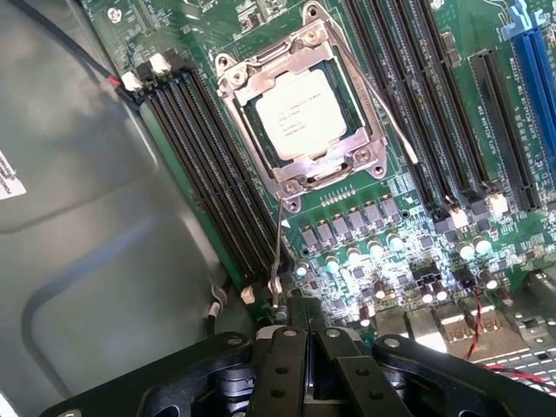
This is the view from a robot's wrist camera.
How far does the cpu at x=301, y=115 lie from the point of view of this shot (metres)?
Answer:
0.192 m.
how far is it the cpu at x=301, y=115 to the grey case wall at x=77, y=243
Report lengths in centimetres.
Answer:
12.8 cm.
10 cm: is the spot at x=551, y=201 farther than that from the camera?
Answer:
Yes.
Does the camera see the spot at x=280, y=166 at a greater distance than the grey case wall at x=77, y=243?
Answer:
Yes.
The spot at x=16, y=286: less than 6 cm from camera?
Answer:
No.
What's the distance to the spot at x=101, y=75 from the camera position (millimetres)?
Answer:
195 mm.
